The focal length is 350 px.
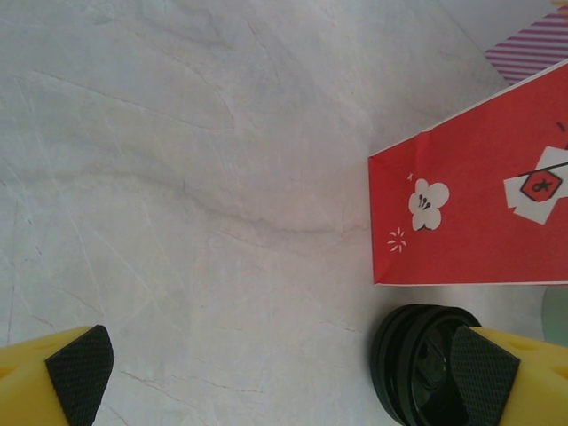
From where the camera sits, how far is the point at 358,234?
0.923ft

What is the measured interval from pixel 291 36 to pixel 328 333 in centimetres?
23.4

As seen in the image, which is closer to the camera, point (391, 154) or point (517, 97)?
point (517, 97)

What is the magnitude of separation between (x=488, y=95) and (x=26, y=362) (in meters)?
0.482

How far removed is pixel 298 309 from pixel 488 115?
17.3 cm

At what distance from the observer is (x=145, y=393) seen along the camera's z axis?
19.2cm

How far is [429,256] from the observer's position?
0.767 feet

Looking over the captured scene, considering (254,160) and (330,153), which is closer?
(254,160)

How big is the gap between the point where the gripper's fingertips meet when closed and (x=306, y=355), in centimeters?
16.3

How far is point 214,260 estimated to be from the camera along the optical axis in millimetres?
222

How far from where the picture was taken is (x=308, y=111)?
278mm

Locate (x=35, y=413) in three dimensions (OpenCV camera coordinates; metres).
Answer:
(-0.047, 0.038, 0.067)

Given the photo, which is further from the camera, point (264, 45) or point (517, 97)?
point (264, 45)

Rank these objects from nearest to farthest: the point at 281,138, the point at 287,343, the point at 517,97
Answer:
1. the point at 517,97
2. the point at 287,343
3. the point at 281,138

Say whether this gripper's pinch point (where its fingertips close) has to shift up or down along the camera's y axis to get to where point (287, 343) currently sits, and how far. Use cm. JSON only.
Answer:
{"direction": "down", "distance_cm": 5.3}

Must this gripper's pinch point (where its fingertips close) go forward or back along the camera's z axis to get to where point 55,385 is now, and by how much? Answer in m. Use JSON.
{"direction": "back", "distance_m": 0.020}

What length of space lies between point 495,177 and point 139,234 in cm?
21.0

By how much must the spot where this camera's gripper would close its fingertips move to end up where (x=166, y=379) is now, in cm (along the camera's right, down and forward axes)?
(-6.5, 5.9, 10.5)

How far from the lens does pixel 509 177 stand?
193 millimetres

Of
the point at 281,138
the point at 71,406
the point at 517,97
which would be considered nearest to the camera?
the point at 71,406

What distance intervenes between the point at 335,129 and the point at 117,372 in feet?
0.752

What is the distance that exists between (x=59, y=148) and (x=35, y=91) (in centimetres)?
3.4

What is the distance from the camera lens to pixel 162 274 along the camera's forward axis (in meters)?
0.206

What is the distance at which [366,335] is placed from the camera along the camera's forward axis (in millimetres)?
268

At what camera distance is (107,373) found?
0.307 ft

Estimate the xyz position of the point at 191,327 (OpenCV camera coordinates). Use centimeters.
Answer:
(-5.3, 6.8, 20.9)

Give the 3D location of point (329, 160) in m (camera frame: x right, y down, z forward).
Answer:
(0.041, -0.043, 0.280)
